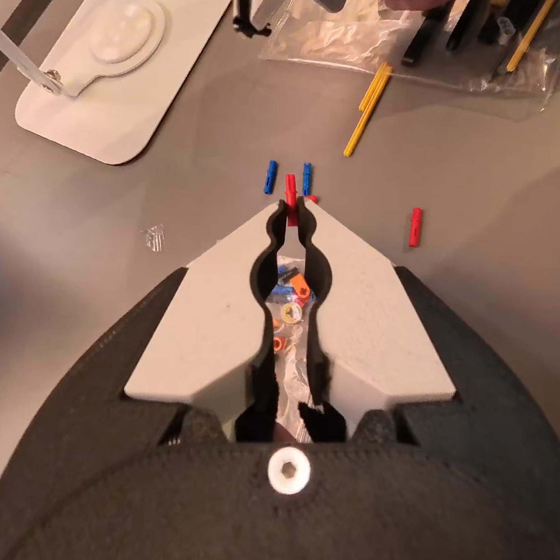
Taking depth into account, point [445, 264] and point [528, 331] are 51 mm apart.
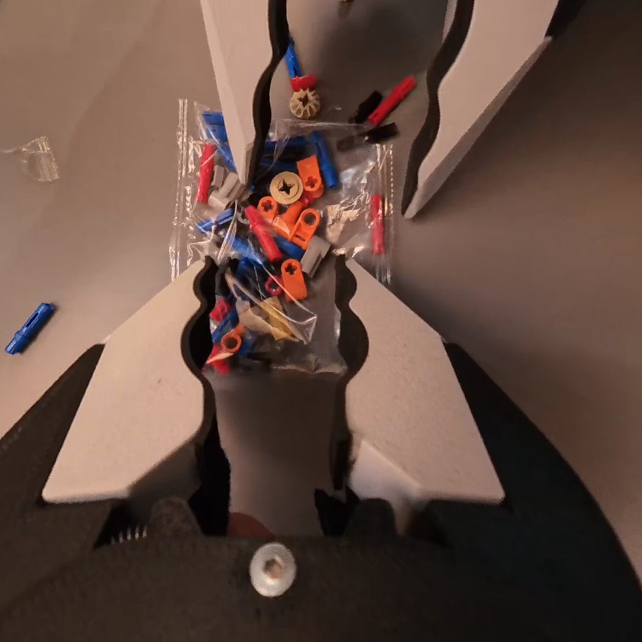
Taking depth into account, point [640, 29] and point [31, 146] are 260 mm apart.
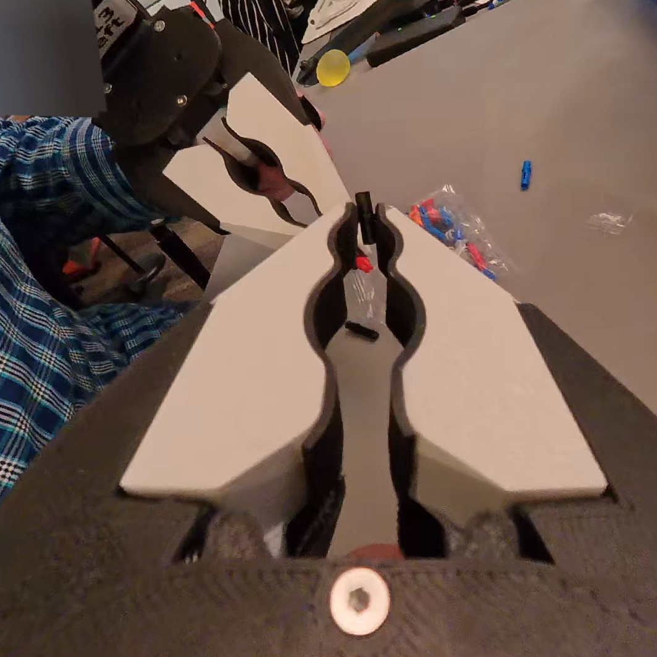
Taking depth into account, point [222, 96] and point [12, 369] are 158 mm apart.
